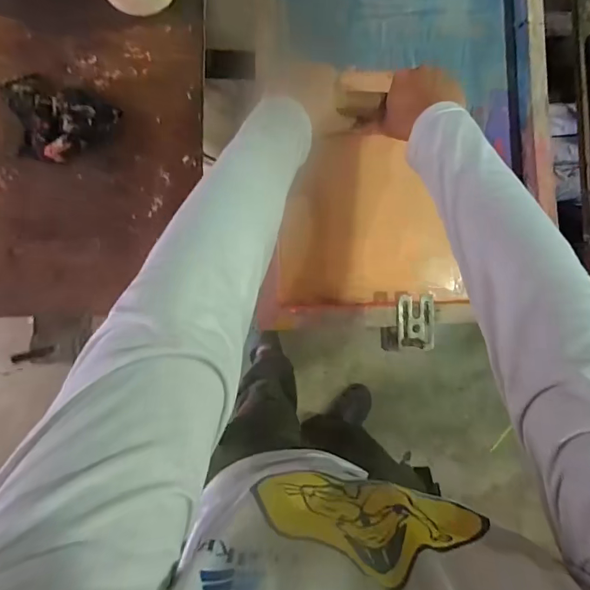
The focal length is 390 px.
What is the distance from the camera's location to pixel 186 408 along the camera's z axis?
0.239 meters

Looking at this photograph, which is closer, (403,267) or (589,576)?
(589,576)

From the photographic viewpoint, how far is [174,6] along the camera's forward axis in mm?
574

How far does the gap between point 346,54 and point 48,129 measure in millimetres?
445

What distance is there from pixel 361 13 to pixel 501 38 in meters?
0.236

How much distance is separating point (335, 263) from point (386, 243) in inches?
3.30

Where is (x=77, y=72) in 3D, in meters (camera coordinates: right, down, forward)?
(-0.312, -0.327, 0.568)

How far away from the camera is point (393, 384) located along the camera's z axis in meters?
1.406

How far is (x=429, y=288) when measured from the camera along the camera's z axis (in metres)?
0.564

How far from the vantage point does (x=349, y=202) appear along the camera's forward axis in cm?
57.7

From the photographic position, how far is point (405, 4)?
56.8 centimetres

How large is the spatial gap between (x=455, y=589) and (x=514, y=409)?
0.389ft

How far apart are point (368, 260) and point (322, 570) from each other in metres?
0.411

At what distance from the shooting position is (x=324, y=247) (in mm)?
580

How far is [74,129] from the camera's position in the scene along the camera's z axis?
555mm

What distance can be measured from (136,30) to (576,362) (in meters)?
0.690

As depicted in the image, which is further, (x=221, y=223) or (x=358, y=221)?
(x=358, y=221)

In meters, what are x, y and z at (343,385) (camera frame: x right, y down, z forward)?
(0.191, 0.327, 1.485)

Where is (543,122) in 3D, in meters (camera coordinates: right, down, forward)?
(0.386, -0.269, 0.536)

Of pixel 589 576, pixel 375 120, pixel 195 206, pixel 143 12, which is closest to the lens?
pixel 589 576

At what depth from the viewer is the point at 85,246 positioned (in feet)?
1.917

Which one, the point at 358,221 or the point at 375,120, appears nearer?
the point at 375,120

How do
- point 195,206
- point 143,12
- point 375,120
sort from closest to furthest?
point 195,206, point 375,120, point 143,12
